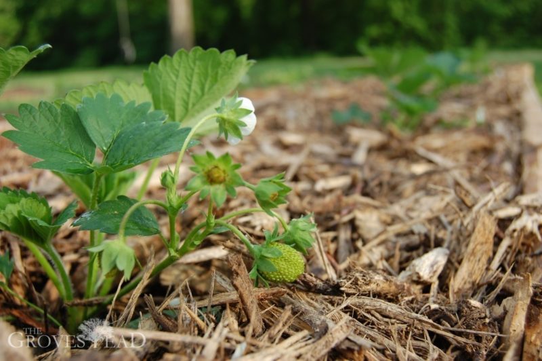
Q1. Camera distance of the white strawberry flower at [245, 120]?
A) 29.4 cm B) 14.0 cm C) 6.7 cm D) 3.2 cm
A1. A

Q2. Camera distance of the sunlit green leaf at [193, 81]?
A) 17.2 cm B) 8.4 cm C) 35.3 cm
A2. C

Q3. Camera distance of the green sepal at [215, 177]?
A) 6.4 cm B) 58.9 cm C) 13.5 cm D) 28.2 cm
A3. D

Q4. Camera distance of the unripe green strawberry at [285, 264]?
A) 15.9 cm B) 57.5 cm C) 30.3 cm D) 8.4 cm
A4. C

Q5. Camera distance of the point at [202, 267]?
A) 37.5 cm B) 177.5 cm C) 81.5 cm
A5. A

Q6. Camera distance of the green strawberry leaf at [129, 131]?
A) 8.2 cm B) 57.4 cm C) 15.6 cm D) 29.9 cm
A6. D

